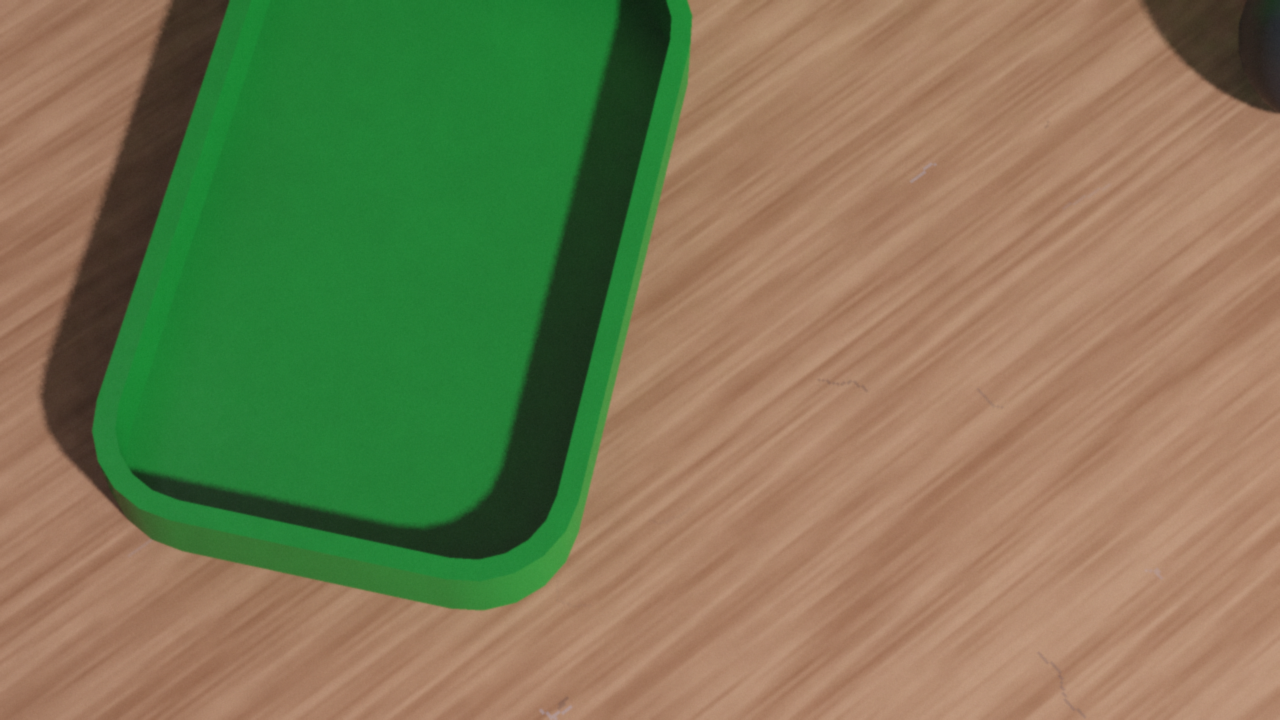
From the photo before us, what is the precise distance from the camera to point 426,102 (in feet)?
2.099

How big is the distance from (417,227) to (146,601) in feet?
0.357

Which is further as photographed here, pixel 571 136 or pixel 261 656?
pixel 571 136

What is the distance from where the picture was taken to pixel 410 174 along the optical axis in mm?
632

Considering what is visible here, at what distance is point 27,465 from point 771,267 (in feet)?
0.584

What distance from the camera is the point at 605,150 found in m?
0.635

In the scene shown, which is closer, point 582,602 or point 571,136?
point 582,602

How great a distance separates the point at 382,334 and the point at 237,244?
1.65 inches

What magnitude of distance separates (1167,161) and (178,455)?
245mm

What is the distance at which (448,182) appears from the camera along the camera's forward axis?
631mm

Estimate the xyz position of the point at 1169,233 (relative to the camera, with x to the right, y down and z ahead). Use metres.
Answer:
(0.126, -0.030, 0.633)

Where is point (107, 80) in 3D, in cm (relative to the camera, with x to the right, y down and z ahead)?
(-12.9, -6.8, 64.4)

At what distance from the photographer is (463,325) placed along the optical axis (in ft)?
2.019

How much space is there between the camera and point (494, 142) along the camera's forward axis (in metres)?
0.636

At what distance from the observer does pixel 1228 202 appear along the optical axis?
63.7 cm

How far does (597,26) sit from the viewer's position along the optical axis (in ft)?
2.132

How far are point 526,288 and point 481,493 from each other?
0.172 ft

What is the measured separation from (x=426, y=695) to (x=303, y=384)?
0.260ft

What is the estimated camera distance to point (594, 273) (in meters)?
0.622

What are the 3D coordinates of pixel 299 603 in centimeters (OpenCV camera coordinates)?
(-7.6, 5.4, 58.9)
